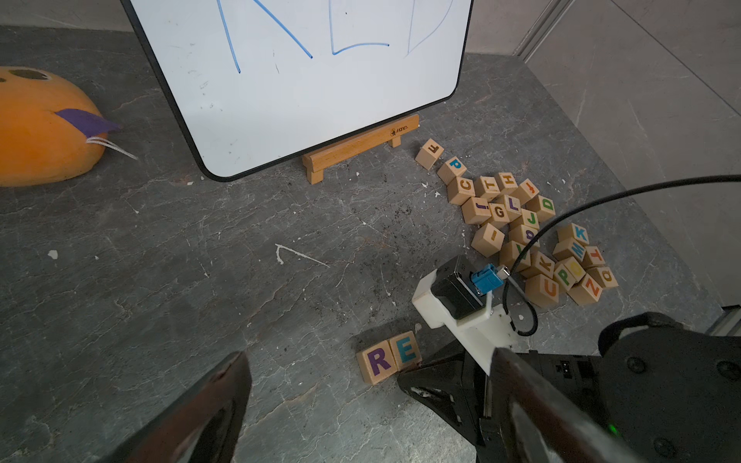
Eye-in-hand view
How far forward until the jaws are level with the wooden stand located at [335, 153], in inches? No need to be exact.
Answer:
Close to 10 in.
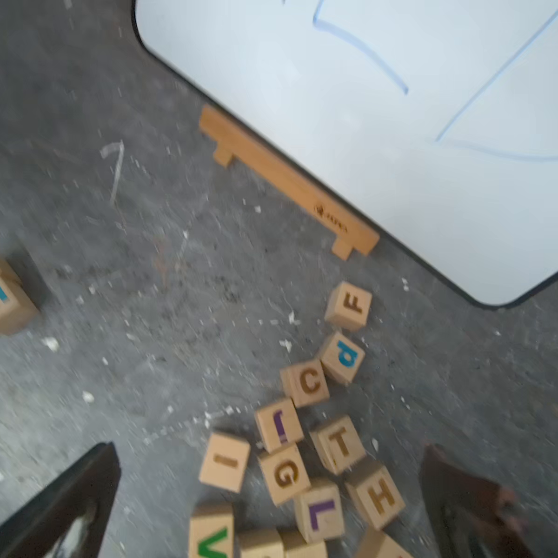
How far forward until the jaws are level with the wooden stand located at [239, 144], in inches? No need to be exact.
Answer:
Close to 9 in.
